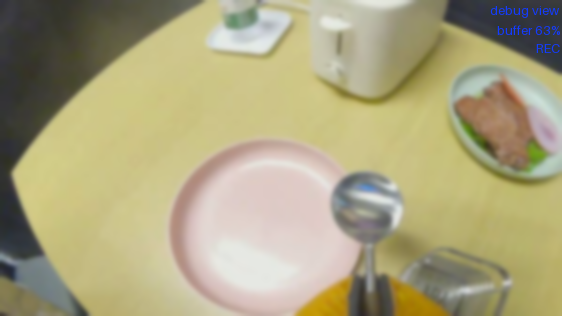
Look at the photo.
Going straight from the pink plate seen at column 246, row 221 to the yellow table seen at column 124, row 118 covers 32cm.
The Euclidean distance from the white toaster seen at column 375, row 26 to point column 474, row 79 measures 21cm.
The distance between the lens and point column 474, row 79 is 38cm.
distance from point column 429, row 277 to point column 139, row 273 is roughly 34cm
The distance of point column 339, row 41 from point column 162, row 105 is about 30cm.
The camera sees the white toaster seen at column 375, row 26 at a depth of 29cm.
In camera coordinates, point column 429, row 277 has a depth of 25cm.
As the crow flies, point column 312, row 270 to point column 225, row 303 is 10cm.
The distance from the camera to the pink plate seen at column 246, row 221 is 34cm.
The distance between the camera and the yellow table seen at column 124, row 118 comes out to 48cm.
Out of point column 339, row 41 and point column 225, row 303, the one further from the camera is point column 339, row 41.
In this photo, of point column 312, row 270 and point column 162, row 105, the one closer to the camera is point column 312, row 270.
